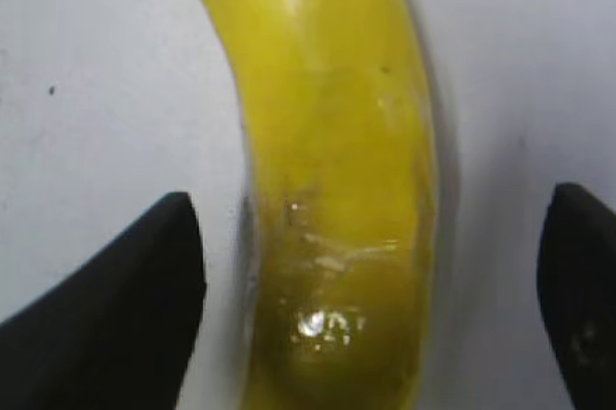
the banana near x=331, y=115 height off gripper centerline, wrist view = 2.6 centimeters up
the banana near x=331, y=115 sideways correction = 0.7 centimeters to the left
